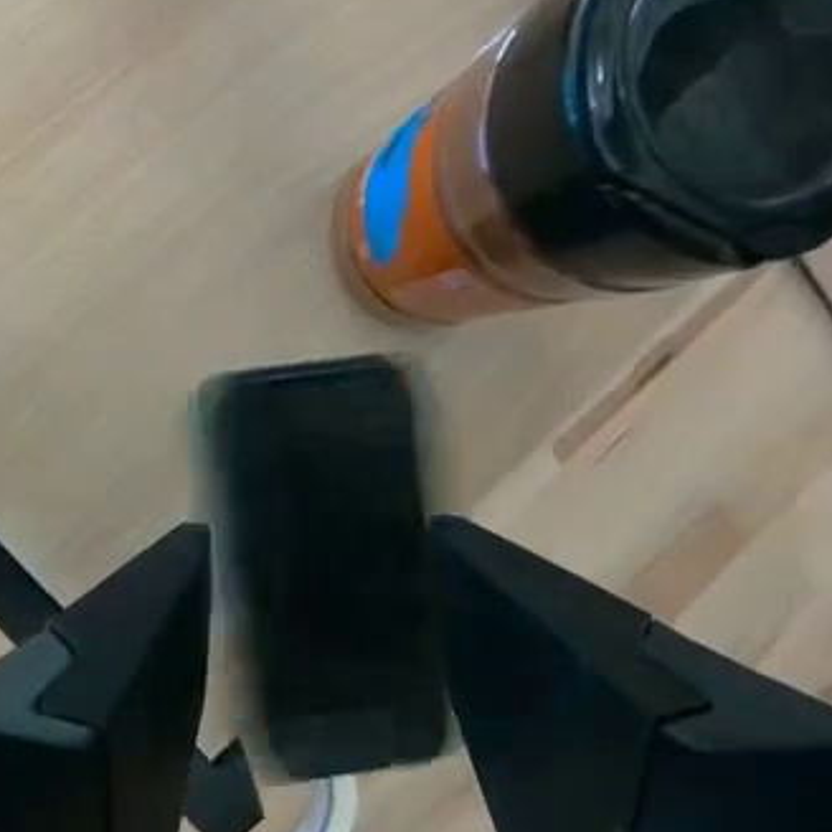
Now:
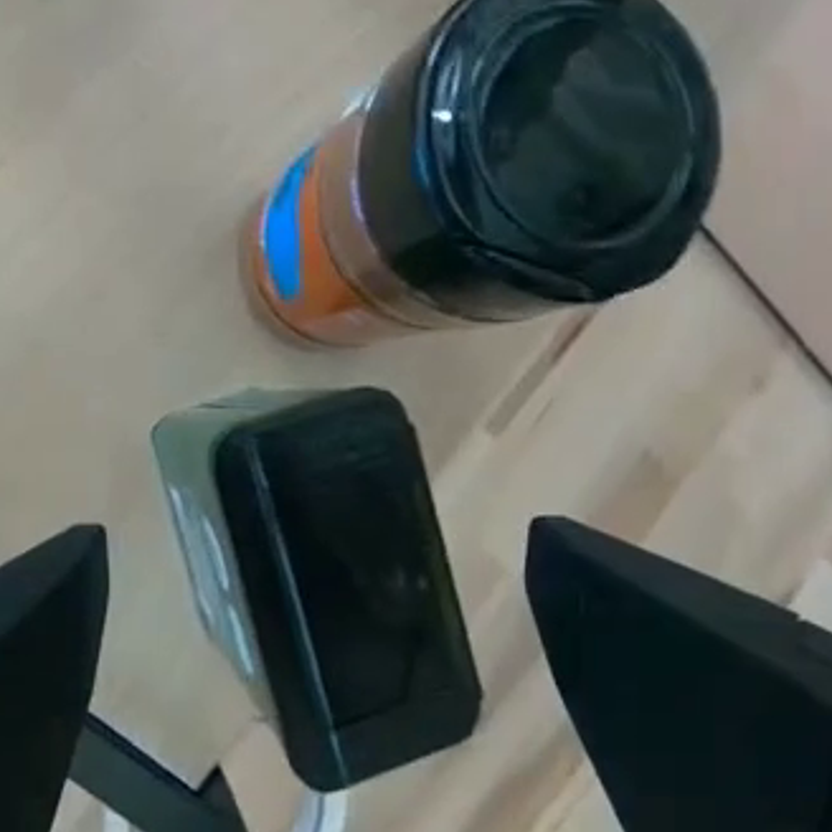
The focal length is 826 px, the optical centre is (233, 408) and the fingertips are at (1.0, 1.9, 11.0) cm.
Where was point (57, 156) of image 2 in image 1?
[159, 94]
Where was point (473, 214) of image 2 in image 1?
[622, 152]
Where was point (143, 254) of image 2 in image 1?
[232, 206]
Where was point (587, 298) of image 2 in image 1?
[737, 262]
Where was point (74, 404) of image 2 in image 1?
[139, 350]
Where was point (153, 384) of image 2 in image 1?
[219, 341]
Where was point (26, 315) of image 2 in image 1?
[105, 252]
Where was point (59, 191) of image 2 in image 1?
[157, 130]
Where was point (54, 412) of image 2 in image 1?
[118, 355]
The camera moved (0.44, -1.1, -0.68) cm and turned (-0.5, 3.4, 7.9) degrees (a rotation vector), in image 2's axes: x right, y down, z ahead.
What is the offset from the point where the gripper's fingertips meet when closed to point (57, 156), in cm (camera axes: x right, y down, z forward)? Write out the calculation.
In image 1: (159, 94)
Lens distortion: small
With the camera's turn undone = (159, 94) rotated by (0.5, -3.4, -7.9) degrees = (65, 100)
Parallax in y = 100 − 156 = -56 px
Pixels from centre = 100 − 408 = -308 px
Depth = (focal length × move down − pixels from centre × move ahead) ÷ parallax = (826 × (-1.1) − (-308) × (-0.68)) ÷ (-56) = (-908.6 − 209.44) ÷ (-56) = -1118.04 ÷ (-56) = 20.0 cm
Right of the camera = (x − centre x) × depth ÷ focal length = (57 − 233) × 20.0 ÷ 826 = -4.3 cm
Down from the camera = (y − centre y) × depth ÷ focal length = (156 − 408) × 20.0 ÷ 826 = -6.1 cm
From the fingertips = (right, down, depth) − fingertips = (-4.3, -6.1, 20.0) − (1.0, 1.9, 11.0) = (-5.3, -8.0, 9.0) cm
Is that point where the fingertips would close? no
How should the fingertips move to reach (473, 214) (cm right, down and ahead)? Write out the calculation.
In image 1: (622, 152)
Lens distortion: small
With the camera's turn undone = (622, 152) rotated by (0.5, -3.4, -7.9) degrees = (527, 104)
Parallax in y = 104 − 214 = -110 px
Pixels from centre = 104 − 408 = -304 px
Depth = (focal length × move down − pixels from centre × move ahead) ÷ parallax = (826 × (-1.1) − (-304) × (-0.68)) ÷ (-110) = (-908.6 − 206.72) ÷ (-110) = -1115.32 ÷ (-110) = 10.1 cm
Right of the camera = (x − centre x) × depth ÷ focal length = (473 − 233) × 10.1 ÷ 826 = 2.9 cm
Down from the camera = (y − centre y) × depth ÷ focal length = (214 − 408) × 10.1 ÷ 826 = -2.4 cm
From the fingertips = (right, down, depth) − fingertips = (2.9, -2.4, 10.1) − (1.0, 1.9, 11.0) = (1.9, -4.3, -0.9) cm
Is that point where the fingertips would close? no
